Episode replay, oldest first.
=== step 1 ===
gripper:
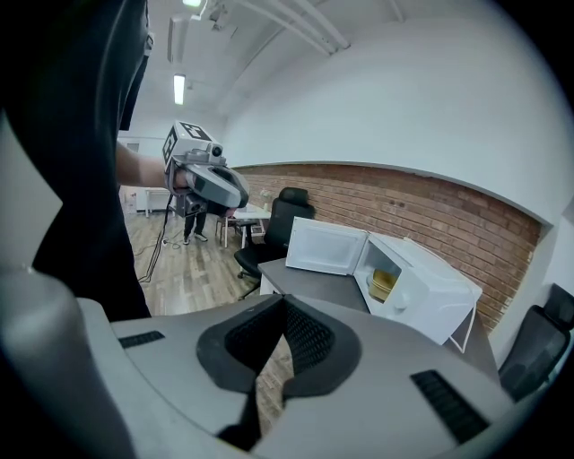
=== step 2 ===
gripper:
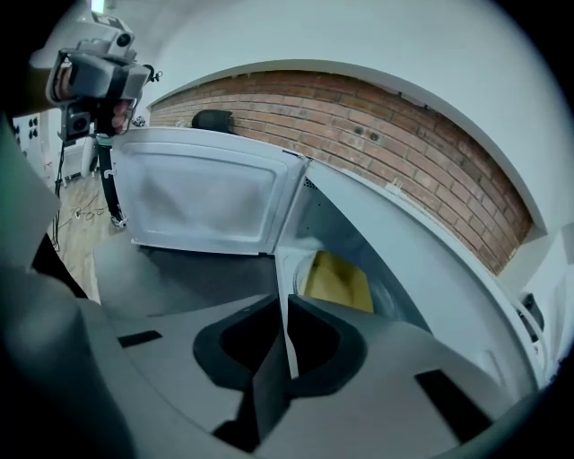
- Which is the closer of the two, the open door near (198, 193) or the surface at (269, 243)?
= open door near (198, 193)
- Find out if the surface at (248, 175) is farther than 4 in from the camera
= yes
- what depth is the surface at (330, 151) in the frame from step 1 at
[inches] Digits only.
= 40.4
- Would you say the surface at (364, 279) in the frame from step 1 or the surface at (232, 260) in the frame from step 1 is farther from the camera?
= surface at (232, 260) in the frame from step 1
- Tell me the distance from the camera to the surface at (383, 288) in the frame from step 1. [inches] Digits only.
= 16.2
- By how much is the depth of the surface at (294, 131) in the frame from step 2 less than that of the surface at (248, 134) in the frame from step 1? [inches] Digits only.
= 60.5
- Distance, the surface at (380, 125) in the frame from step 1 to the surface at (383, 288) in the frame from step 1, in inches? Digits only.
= 40.4
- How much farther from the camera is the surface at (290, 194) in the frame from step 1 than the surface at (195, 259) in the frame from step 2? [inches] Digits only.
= 45.5
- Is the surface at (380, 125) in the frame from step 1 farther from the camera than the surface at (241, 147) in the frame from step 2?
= yes
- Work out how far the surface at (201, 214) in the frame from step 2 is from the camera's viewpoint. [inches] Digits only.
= 9.5
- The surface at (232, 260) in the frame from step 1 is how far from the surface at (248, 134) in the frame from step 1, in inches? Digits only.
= 87.4
